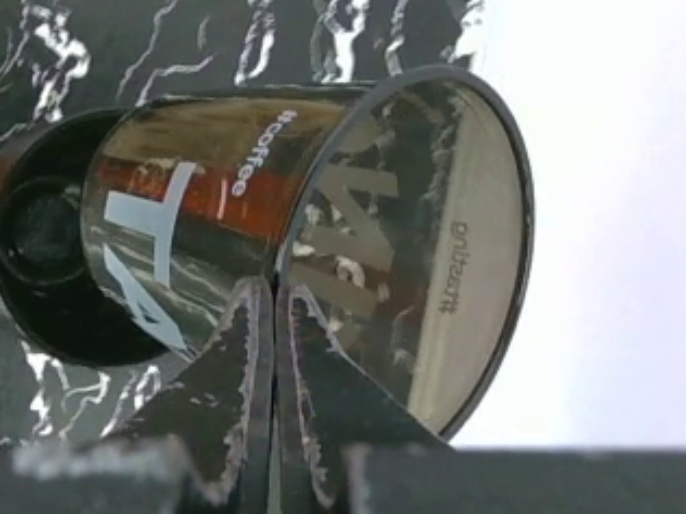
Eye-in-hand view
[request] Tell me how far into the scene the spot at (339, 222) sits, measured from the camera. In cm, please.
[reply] Around 22.8 cm.
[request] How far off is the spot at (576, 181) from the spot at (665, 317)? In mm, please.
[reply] Around 105 mm, point to point.
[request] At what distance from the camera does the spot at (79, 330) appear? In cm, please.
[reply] Depth: 31.6 cm.
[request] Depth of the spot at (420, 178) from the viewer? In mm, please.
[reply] Roughly 215 mm from the viewpoint.
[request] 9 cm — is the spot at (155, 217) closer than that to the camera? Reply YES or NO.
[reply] NO
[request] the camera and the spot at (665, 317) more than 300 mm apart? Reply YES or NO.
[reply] YES
